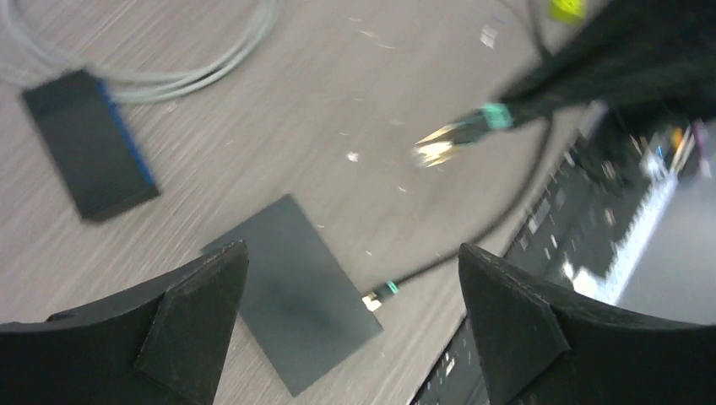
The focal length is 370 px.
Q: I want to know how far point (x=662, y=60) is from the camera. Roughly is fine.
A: approx. 0.13m
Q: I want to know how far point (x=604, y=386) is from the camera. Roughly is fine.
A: approx. 0.06m
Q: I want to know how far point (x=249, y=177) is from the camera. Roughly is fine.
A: approx. 0.38m
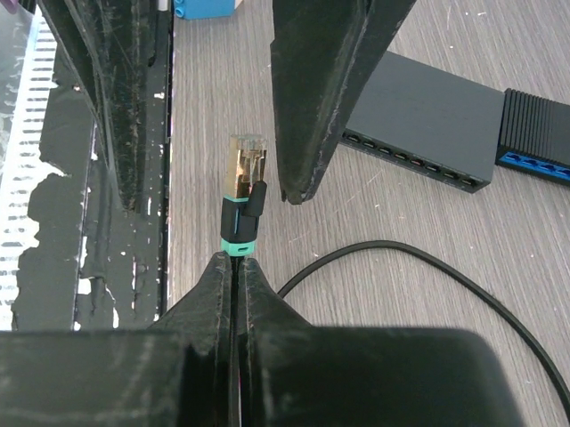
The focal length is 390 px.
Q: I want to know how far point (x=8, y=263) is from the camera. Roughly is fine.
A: approx. 0.26m
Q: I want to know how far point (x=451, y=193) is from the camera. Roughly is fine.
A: approx. 0.35m
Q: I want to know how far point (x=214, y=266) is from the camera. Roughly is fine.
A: approx. 0.13m
